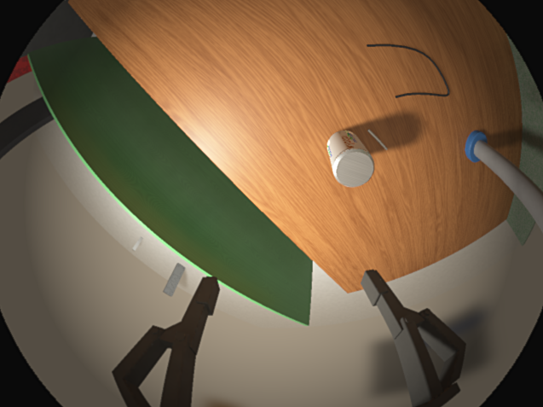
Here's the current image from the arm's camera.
**Question:** distance camera the can at (349, 159)
(Unit: mm)
**Answer:** 265 mm.

**Question:** Given 300 mm, is the spot at (307, 241) nearer the camera than that?
**Answer:** No.

**Question:** Is the spot at (161, 203) less than 320 mm from the camera?
**Answer:** No.

**Question:** Estimate how far from the lens the spot at (387, 169) is. (Unit: mm)
**Answer:** 366 mm.

**Question:** Which one is closer to the lens, the spot at (316, 209) or the spot at (199, 233), in this image?
**Answer:** The spot at (316, 209).

**Question:** Give me the range from the camera to the spot at (444, 171). (Unit: mm)
**Answer:** 321 mm.

**Question:** Please report the distance between the lens and the spot at (381, 155). (Unit: mm)
**Answer:** 350 mm.

